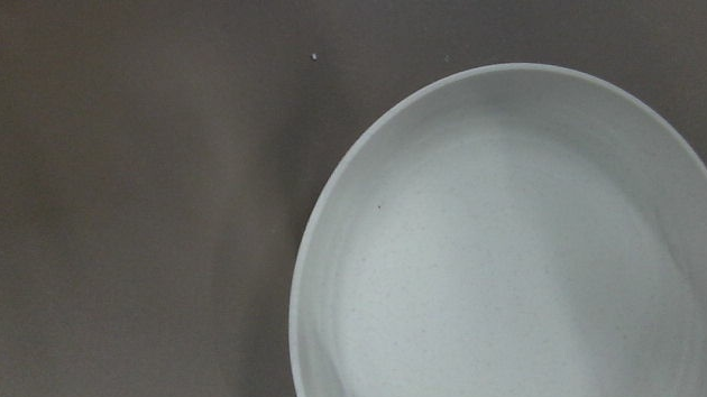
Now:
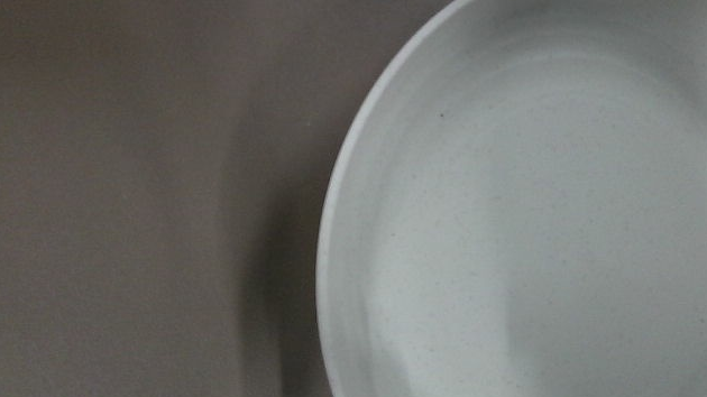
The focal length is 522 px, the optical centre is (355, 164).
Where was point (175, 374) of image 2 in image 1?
out of view
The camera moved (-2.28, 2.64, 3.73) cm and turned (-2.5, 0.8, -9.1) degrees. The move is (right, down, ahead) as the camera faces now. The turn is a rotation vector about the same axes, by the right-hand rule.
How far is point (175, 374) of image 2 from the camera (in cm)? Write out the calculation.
Match in image 1: out of view, so can't triangulate
Depth ≈ 15.7 cm
